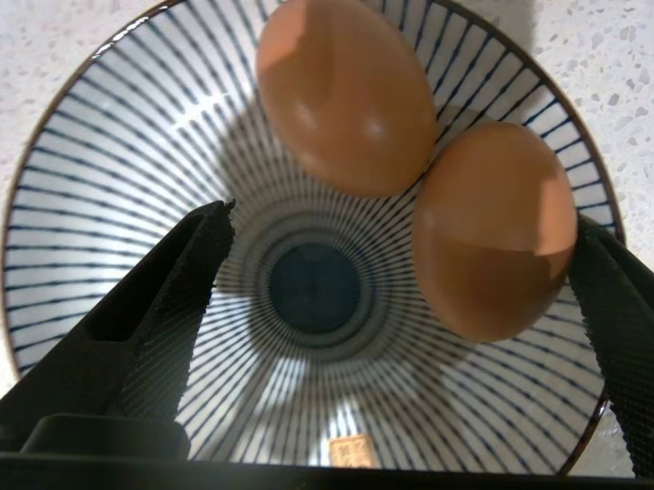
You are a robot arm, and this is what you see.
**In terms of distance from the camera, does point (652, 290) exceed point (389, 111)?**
no

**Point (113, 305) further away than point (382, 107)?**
no

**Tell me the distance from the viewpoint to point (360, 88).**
10.9 centimetres

